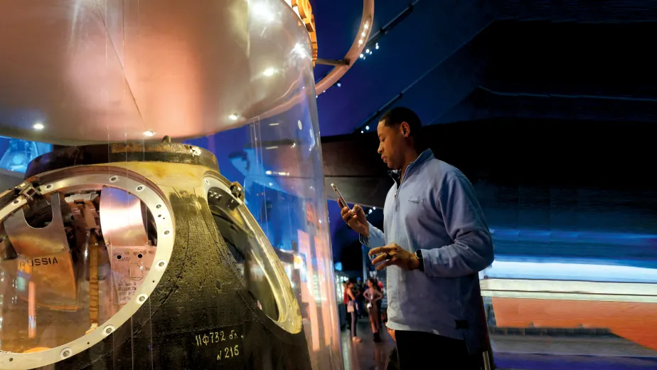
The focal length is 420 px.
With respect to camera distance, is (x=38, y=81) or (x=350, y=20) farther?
(x=350, y=20)

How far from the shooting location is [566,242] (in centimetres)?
580

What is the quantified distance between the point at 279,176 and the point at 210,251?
0.36 meters

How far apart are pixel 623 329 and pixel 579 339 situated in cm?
57

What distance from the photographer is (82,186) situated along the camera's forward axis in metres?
1.36

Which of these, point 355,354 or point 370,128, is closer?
point 355,354

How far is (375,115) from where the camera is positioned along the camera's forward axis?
25.5ft

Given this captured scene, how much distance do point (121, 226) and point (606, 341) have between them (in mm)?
5881

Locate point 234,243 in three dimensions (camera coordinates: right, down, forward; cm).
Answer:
(-37, 23, 164)

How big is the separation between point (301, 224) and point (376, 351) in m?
4.29

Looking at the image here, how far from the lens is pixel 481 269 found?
1398mm

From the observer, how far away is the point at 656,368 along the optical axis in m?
4.14

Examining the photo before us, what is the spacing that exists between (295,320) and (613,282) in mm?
5061

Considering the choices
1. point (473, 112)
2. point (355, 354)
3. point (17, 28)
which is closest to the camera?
point (17, 28)

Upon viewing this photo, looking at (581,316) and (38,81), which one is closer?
(38,81)

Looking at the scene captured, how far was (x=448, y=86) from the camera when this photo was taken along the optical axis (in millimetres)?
7578

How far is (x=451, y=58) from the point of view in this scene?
7047 mm

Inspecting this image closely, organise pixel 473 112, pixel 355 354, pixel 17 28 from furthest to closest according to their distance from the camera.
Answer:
pixel 473 112, pixel 355 354, pixel 17 28

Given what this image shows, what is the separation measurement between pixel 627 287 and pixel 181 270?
5534 millimetres

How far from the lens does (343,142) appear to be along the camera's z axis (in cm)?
503

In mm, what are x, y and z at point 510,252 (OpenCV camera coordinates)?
(2563, 948, 5914)

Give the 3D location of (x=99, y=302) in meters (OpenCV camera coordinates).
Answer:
(-0.87, 0.44, 1.58)

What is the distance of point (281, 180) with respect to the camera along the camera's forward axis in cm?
146
